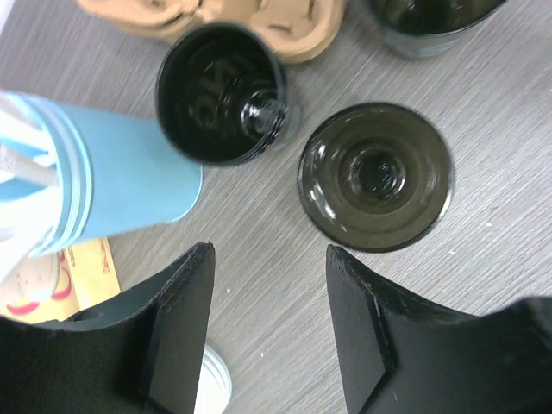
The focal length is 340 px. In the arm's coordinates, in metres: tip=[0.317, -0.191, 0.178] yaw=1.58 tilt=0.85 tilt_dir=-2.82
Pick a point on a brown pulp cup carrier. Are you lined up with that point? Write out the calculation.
Brown pulp cup carrier: at (297, 28)
Where the gripper would land if it went straight down: (332, 216)
Offset right in the image ~ -0.025 m
Offset up in the image ~ 0.153 m
Image right, in the arm's axes = (cos(yaw), sin(yaw)) = (cos(1.58), sin(1.58)) = (-0.009, 1.000)
Image up, in the arm's axes = (-sin(yaw), cos(yaw)) = (-1.000, -0.009)
Move = offset right * image right + offset up * image up = -0.025 * (-0.009, 1.000) + 0.153 * (-1.000, -0.009) = (-0.153, -0.026) m
New position = tip + move = (0.317, -0.191) + (-0.153, -0.026) = (0.164, -0.217) m
Length of the move = sqrt((-0.153)**2 + (-0.026)**2) = 0.155 m
Lined up (within 0.02 m)? 0.155 >= 0.02, so no
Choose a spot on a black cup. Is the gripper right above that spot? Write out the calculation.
Black cup: at (227, 107)
Where the gripper would land if it went straight down: (332, 216)
Offset right in the image ~ -0.082 m
Offset up in the image ~ 0.093 m
Image right, in the arm's axes = (cos(yaw), sin(yaw)) = (cos(1.58), sin(1.58)) = (-0.009, 1.000)
Image up, in the arm's axes = (-sin(yaw), cos(yaw)) = (-1.000, -0.009)
Move = offset right * image right + offset up * image up = -0.082 * (-0.009, 1.000) + 0.093 * (-1.000, -0.009) = (-0.092, -0.083) m
New position = tip + move = (0.317, -0.191) + (-0.092, -0.083) = (0.225, -0.274) m
Length of the move = sqrt((-0.092)**2 + (-0.083)**2) = 0.124 m
Lined up (within 0.02 m)? 0.124 >= 0.02, so no
